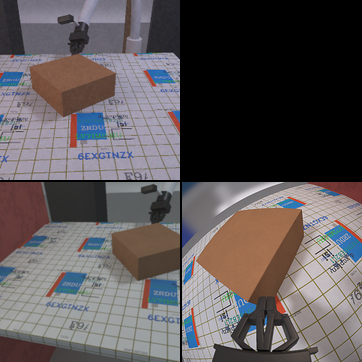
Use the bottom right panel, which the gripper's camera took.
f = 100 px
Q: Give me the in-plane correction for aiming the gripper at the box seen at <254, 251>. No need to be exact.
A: 0.02 metres left and 0.06 metres up
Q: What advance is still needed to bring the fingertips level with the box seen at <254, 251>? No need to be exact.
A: 0.05 metres
